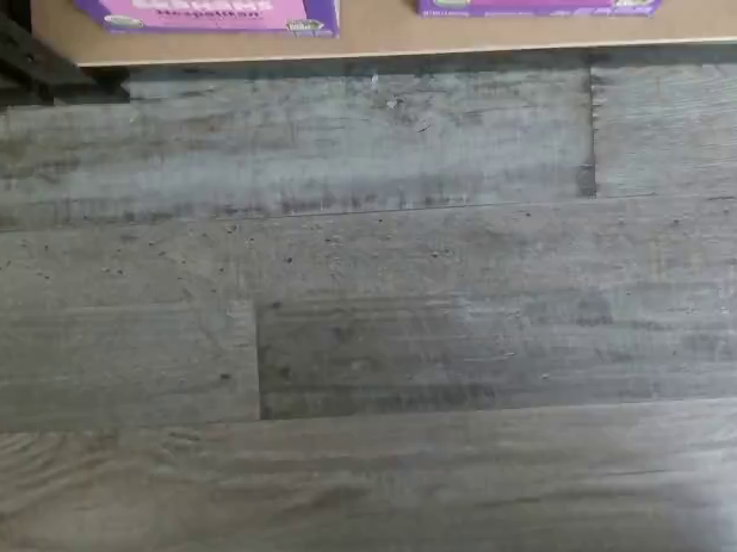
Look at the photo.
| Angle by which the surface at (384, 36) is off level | 4 deg |
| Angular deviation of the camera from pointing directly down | 2 deg |
